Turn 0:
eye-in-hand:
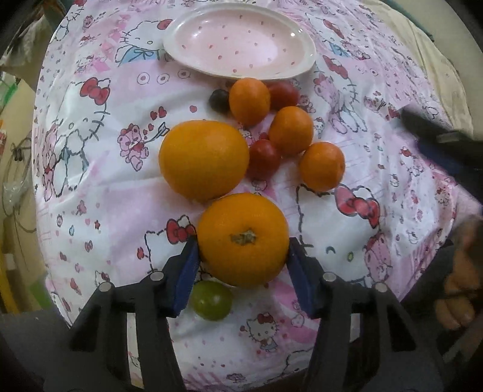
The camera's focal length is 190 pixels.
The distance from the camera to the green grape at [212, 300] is 10.7 cm.
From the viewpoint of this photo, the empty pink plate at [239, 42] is 19.5 cm away.
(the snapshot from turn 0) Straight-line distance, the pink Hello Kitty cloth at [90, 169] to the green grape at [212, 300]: 14.2 cm.
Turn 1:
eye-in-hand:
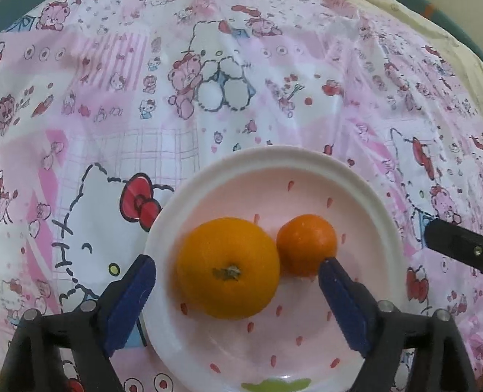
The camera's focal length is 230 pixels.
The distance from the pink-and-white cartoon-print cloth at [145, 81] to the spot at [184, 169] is 11.1 cm.
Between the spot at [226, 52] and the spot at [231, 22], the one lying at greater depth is the spot at [231, 22].
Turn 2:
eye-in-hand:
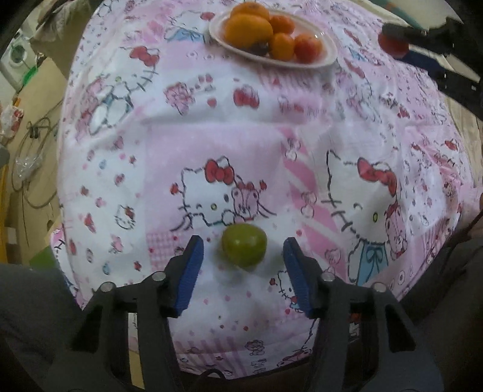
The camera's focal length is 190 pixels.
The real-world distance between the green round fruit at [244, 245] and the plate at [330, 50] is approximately 30.3 cm.
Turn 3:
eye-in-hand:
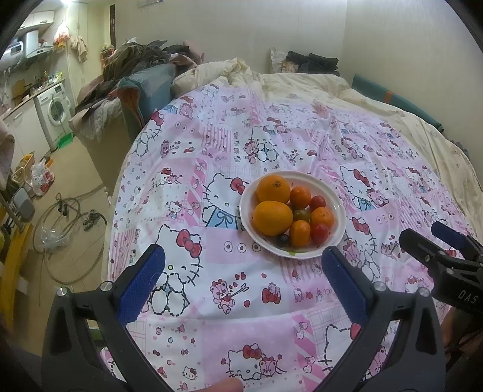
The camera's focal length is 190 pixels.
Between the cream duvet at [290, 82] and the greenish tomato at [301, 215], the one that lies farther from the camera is the cream duvet.
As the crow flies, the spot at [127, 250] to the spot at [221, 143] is 33.3 cm.
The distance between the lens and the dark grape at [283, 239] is 27.8 cm.
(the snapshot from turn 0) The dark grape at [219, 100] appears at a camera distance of 16.1 cm.
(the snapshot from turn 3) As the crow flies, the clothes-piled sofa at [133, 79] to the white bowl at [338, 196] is 53.2 cm.
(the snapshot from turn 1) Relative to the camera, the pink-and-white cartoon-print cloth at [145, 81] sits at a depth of 19.7 cm.
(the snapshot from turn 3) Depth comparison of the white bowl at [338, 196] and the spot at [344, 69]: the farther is the spot at [344, 69].
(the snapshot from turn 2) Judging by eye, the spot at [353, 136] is 18.2 cm from the camera.
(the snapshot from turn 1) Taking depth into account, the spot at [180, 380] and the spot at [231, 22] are 39.9 cm apart.
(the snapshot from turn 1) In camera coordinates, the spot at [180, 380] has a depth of 10.4 cm.
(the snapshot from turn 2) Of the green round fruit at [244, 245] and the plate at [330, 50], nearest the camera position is the green round fruit.
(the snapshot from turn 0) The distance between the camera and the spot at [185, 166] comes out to 10.9 cm.
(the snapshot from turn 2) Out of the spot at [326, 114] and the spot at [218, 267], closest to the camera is the spot at [218, 267].
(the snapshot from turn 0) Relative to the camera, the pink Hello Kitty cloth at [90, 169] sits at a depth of 11.8 cm.
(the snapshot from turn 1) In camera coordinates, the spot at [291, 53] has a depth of 24.9 cm.
